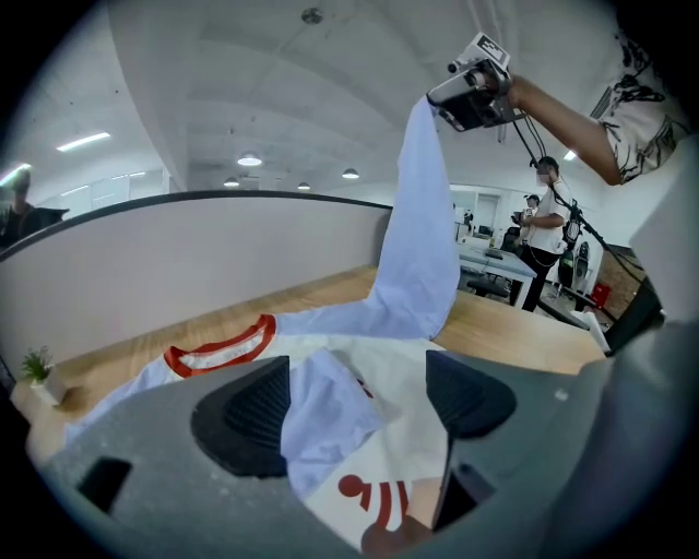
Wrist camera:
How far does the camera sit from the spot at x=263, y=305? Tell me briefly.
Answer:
The spot at x=263, y=305 sits 0.341 m from the camera.
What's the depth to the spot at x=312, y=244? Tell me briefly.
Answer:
Seen from the camera, the spot at x=312, y=244 lies at a depth of 0.457 m.
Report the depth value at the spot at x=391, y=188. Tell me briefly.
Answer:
In this image, the depth of the spot at x=391, y=188 is roughly 5.241 m.
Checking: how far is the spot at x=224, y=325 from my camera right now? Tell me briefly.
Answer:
The camera is separated from the spot at x=224, y=325 by 0.257 m.
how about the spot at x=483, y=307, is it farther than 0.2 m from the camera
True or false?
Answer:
true
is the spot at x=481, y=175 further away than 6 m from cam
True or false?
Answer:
false
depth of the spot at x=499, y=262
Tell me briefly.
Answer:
In camera coordinates, the spot at x=499, y=262 has a depth of 0.925 m.
